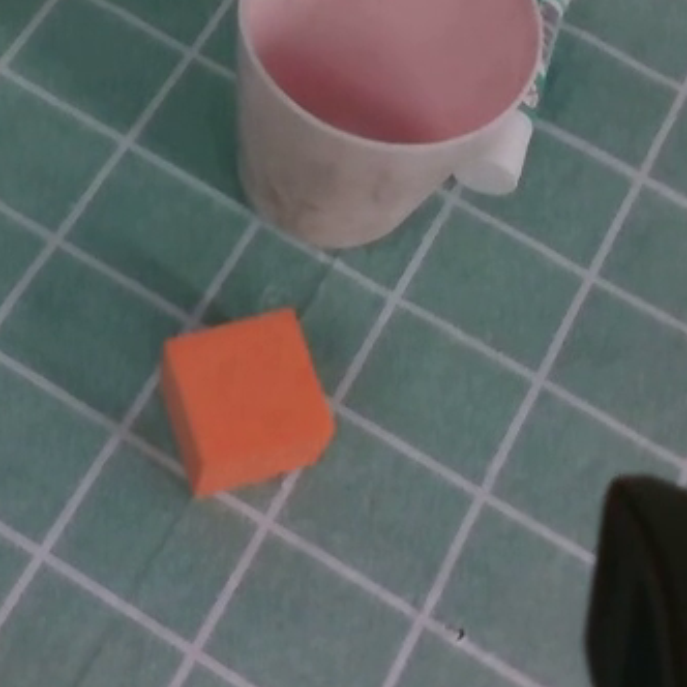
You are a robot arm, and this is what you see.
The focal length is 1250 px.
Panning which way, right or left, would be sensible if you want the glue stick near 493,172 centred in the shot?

right

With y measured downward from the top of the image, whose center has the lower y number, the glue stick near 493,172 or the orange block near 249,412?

the glue stick

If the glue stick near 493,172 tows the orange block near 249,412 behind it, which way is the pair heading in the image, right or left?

right

